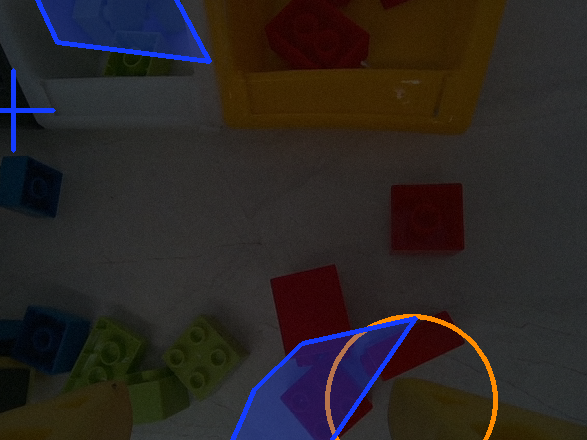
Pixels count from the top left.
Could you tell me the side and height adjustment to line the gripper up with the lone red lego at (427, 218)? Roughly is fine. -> right 0.08 metres and up 0.00 metres
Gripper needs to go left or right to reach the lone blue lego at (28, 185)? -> left
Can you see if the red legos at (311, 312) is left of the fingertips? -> no
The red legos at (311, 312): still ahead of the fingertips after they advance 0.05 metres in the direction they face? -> yes
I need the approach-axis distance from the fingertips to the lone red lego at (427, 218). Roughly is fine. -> 0.11 metres
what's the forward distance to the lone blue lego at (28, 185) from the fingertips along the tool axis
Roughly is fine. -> 0.17 metres
